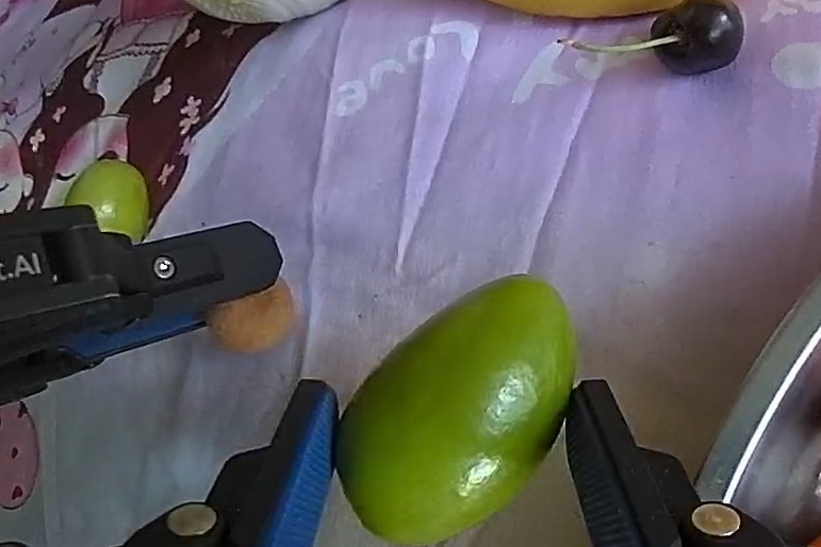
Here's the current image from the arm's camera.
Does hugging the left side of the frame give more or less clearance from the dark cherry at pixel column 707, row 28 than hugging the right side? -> more
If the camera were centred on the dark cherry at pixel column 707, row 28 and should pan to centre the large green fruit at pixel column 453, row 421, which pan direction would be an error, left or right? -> right
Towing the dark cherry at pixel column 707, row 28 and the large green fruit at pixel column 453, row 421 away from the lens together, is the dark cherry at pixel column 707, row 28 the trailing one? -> no
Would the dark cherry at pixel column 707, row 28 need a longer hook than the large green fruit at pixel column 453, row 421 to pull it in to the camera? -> yes
